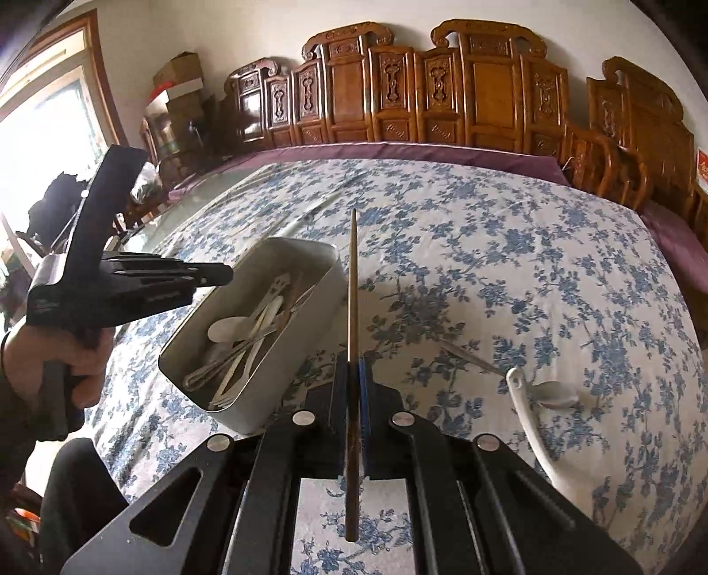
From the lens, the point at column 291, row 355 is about 0.233 meters away.
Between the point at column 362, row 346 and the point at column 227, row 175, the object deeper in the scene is the point at column 227, row 175.
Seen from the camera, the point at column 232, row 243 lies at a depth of 0.451 meters.
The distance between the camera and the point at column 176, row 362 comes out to 0.235 meters.
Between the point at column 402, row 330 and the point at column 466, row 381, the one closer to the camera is the point at column 466, row 381.
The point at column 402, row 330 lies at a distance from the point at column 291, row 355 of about 0.109 meters.
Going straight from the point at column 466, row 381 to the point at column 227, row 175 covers 0.950 meters.
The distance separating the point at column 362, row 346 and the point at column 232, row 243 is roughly 0.329 meters.
